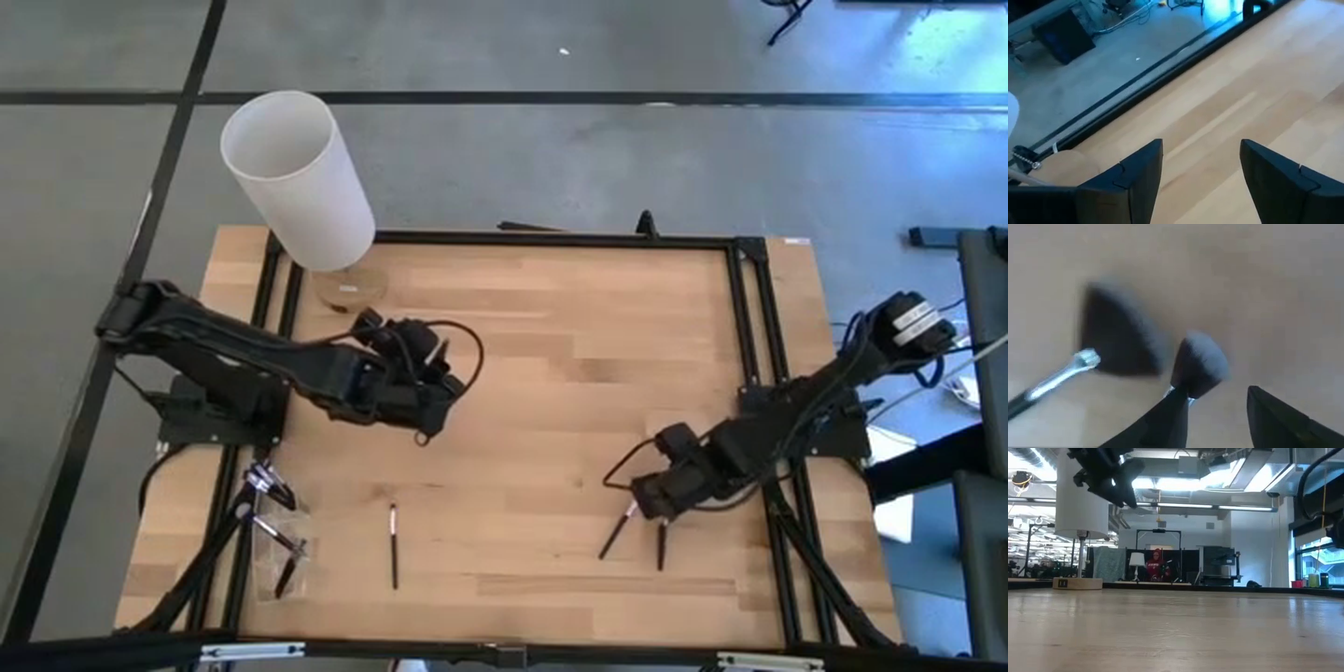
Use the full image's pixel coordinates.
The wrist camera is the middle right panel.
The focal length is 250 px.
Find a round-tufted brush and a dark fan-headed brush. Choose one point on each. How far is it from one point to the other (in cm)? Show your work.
Round-tufted brush: pixel (1200, 365), depth ~ 11.2 cm
Dark fan-headed brush: pixel (1118, 341), depth ~ 11.1 cm
Difference in the image plane ~ 3.8 cm
Depth difference = 11.2 - 11.1 = 0.1 cm
Total distance = sqrt(difference in the image plane**2 + depth difference**2) = sqrt(3.8**2 + 0.1**2) = 3.8 cm
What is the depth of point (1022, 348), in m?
0.117
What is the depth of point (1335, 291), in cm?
9.5
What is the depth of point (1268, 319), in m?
0.101
